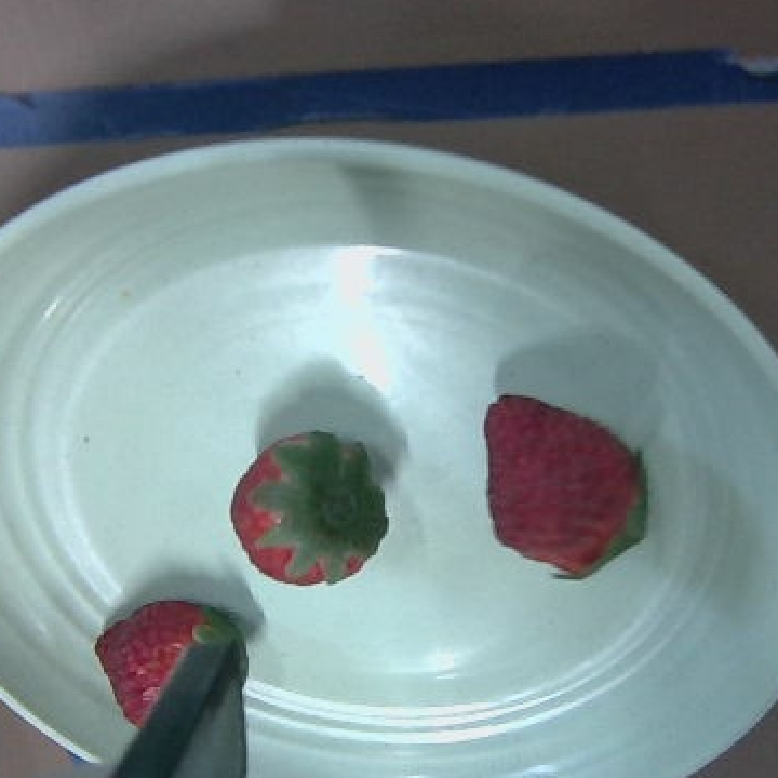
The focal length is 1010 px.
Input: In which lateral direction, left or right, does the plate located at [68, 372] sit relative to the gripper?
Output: Left
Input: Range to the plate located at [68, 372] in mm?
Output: 203 mm
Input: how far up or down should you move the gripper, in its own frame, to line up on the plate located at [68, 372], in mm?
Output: 37 mm up
